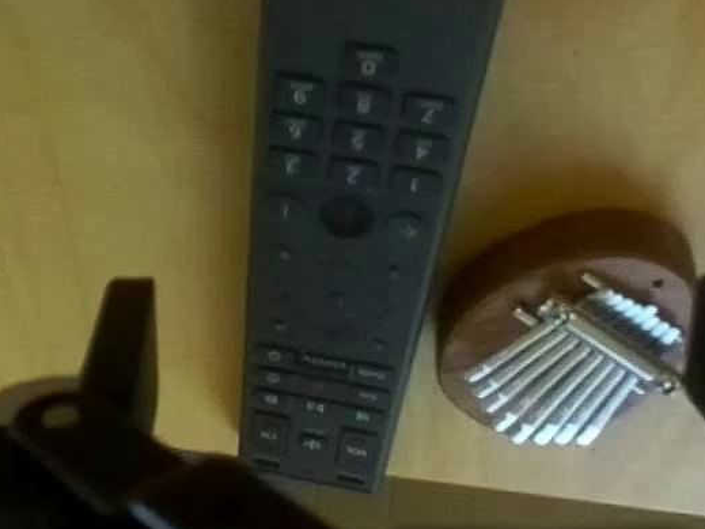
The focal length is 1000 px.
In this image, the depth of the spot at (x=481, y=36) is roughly 7.3 in.
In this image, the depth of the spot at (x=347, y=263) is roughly 9.1 in.
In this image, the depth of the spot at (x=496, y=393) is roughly 10.0 in.
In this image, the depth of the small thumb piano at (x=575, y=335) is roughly 9.4 in.
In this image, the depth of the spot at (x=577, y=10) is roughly 8.2 in.
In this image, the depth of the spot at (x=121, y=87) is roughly 9.1 in.
